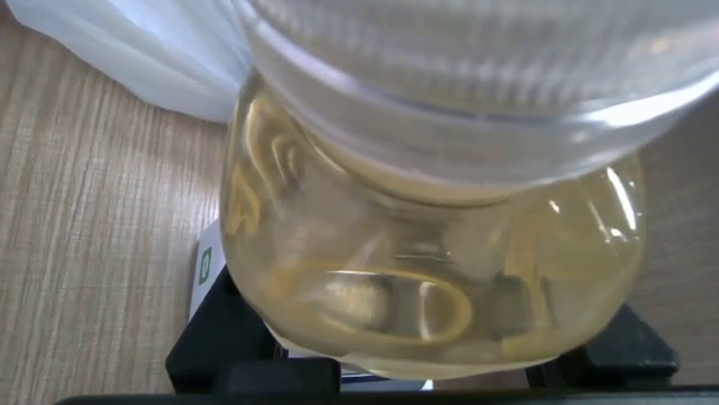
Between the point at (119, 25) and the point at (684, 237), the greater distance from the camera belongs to the point at (684, 237).
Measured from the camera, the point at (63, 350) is 14.9 cm away.
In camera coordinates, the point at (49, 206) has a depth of 16.4 cm.
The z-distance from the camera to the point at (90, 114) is 18.9 cm.
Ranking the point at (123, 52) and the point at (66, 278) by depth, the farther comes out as the point at (123, 52).
